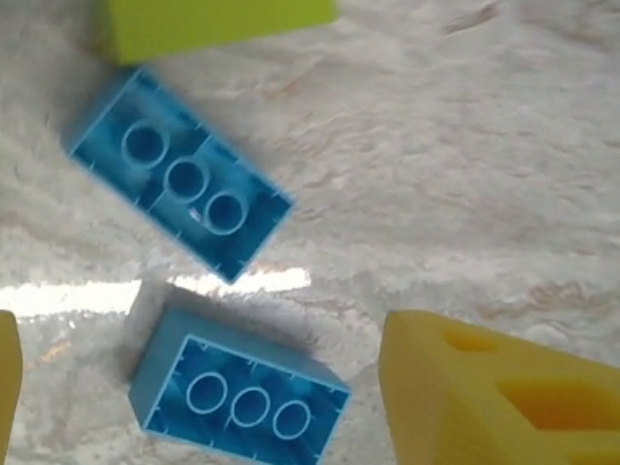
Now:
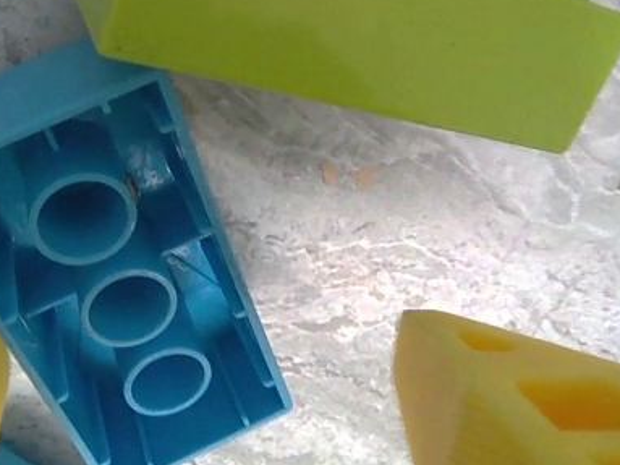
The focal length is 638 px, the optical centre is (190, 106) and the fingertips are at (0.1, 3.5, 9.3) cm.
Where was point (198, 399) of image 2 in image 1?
[245, 220]
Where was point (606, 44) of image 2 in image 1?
out of view
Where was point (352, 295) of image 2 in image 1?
[326, 158]
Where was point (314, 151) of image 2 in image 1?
[255, 87]
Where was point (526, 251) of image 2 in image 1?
[418, 91]
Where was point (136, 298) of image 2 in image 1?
[189, 178]
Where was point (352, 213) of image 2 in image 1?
[297, 110]
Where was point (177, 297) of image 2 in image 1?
[210, 171]
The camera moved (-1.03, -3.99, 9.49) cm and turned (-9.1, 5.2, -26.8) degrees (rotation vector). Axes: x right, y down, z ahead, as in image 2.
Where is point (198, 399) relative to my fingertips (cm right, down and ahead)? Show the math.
Same point in image 1: (245, 220)
Lens distortion: small
With the camera's turn undone = (245, 220) rotated by (9.1, -5.2, 26.8) degrees = (155, 120)
Parallax in y = 120 − 399 = -279 px
Pixels from centre = 120 − 106 = 14 px
Depth = (focal length × move down − pixels from centre × move ahead) / parallax = (638 × (-3.99) − 14 × 9.49) / (-279) = (-2545.62 − 132.86) / (-279) = -2678.48 / (-279) = 9.6 cm
Right of the camera = (x − centre x) × depth / focal length = (198 − 190) × 9.6 / 638 = 0.1 cm
Down from the camera = (y − centre y) × depth / focal length = (399 − 106) × 9.6 / 638 = 4.4 cm
From the fingertips = (right, down, depth) − fingertips = (0.1, 4.4, 9.6) − (0.1, 3.5, 9.3) = (0.0, 0.9, 0.3) cm
Between the fingers? yes
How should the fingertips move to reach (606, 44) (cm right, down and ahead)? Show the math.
Same point in image 1: out of view, so can't triangulate
Depth ≈ 7.6 cm
Right of the camera = (x − centre x) × depth / focal length = (606 − 190) × 7.6 / 638 = 5.0 cm
Down from the camera = (y − centre y) × depth / focal length = (44 − 106) × 7.6 / 638 = -0.7 cm
From the fingertips = (right, down, depth) − fingertips = (5.0, -0.7, 7.6) − (0.1, 3.5, 9.3) = (4.9, -4.2, -1.7) cm
Between the fingers? no
